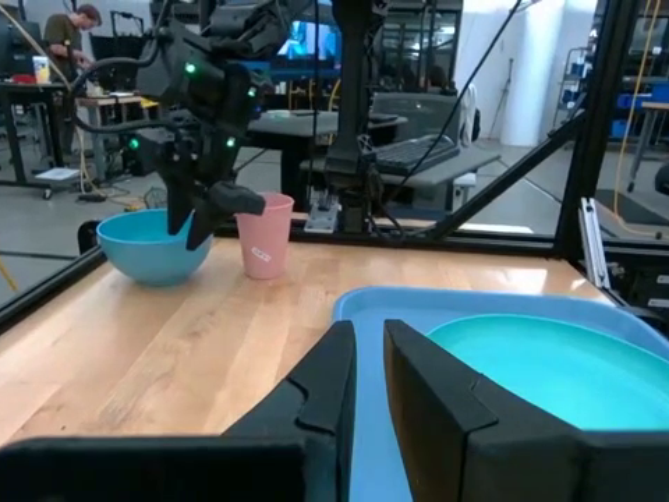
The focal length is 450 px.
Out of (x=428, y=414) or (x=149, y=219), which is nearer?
(x=428, y=414)

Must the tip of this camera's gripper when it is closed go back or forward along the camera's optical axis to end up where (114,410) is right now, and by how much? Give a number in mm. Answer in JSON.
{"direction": "forward", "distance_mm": 270}

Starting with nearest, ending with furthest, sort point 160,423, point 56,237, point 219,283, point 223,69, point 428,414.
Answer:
1. point 428,414
2. point 160,423
3. point 223,69
4. point 219,283
5. point 56,237

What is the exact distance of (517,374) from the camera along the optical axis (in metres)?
0.45

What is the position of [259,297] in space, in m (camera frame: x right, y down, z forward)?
(-0.100, 0.062, 0.600)

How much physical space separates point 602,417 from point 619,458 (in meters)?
0.44

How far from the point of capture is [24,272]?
2607 mm

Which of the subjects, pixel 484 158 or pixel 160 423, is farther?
pixel 484 158

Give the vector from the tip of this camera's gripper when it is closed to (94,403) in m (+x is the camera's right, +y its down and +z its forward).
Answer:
(-0.219, 0.114, 0.278)

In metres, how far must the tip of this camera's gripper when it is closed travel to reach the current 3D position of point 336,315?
0.43

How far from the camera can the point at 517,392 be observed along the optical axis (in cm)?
42.6

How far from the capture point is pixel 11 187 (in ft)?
14.26

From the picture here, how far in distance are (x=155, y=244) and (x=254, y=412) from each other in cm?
51.7

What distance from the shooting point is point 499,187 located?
0.77m

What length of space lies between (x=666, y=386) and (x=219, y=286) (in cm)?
51.0

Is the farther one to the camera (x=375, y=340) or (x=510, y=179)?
(x=510, y=179)

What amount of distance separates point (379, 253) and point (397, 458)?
0.45m

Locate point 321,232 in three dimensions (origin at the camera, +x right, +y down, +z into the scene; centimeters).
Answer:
(-2.5, -3.3, 80.7)

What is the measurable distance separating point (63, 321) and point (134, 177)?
4.87m

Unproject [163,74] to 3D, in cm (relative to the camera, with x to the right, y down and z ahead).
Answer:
(-16.7, -17.2, 43.6)

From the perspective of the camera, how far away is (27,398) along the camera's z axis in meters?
0.39

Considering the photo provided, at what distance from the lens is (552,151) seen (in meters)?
0.74

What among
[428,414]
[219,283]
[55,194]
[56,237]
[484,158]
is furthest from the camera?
[55,194]

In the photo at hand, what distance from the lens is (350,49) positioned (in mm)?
681

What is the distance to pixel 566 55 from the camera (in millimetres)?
4547

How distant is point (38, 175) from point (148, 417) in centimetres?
490.5

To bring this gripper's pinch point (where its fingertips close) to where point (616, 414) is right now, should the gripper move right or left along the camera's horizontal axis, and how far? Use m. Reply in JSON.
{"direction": "right", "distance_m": 0.239}
